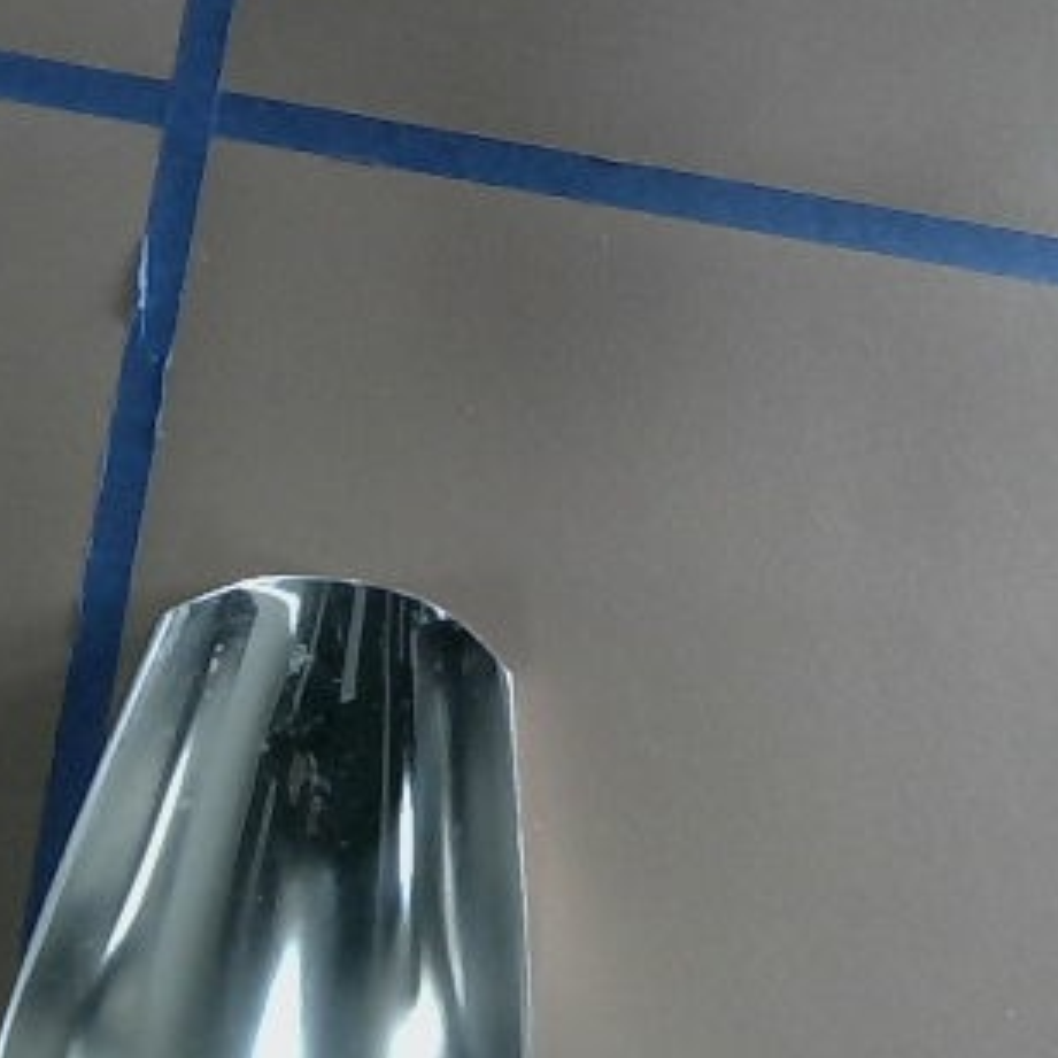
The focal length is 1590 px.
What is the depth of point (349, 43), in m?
0.34
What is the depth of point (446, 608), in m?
0.34
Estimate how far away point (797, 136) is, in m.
0.34
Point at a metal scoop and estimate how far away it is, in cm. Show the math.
Location: (273, 994)
Opposite edges: (15, 983), (525, 983)
Apparent span = 525 - 15 = 510 px
Physical span: about 9.6 cm
Depth = focal length * physical span / apparent span = 1590 * 9.6 / 510 = 29.9 cm
